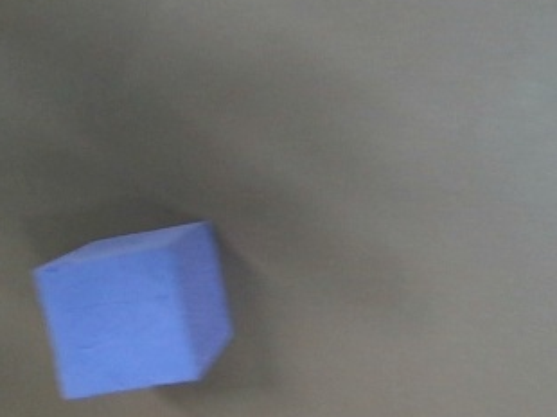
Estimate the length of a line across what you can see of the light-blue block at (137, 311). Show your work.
True size ≈ 8.0 cm
Opposite edges: (48, 328), (225, 296)
Apparent size = √((225 − 48)² + (328 − 296)²) = 180 px
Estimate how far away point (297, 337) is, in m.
0.341
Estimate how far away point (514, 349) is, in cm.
32.7
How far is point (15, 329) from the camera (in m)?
0.360
